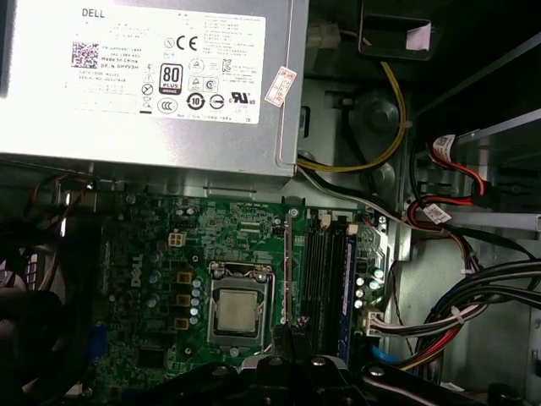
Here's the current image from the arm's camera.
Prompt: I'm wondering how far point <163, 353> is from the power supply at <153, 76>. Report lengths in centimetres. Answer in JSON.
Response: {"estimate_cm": 22.4}

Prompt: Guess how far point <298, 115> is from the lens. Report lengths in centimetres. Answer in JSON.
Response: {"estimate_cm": 13.2}

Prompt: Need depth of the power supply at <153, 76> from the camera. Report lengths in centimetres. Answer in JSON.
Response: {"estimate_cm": 13.0}

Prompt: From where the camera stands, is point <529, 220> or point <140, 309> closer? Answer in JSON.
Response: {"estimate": "point <529, 220>"}

